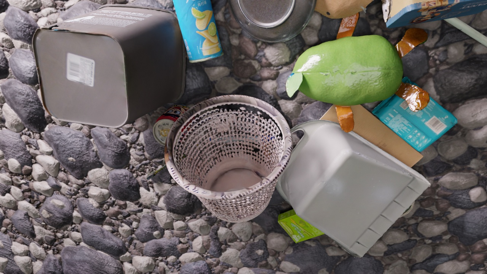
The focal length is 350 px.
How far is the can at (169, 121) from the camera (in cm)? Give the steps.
Edges: (183, 105), (158, 143)
Physical size ≈ 9.6 cm
Apparent size = √((183 − 158)² + (143 − 105)²) = 45 px
Distance from the camera = focal length × physical size / apparent size = 350 × 9.6 / 45 = 74.7 cm
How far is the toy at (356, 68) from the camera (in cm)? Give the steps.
Edges: (286, 92), (427, 93)
Physical size ≈ 25.7 cm
Apparent size = √((427 − 286)² + (93 − 92)²) = 141 px
Distance from the camera = focal length × physical size / apparent size = 350 × 25.7 / 141 = 63.8 cm
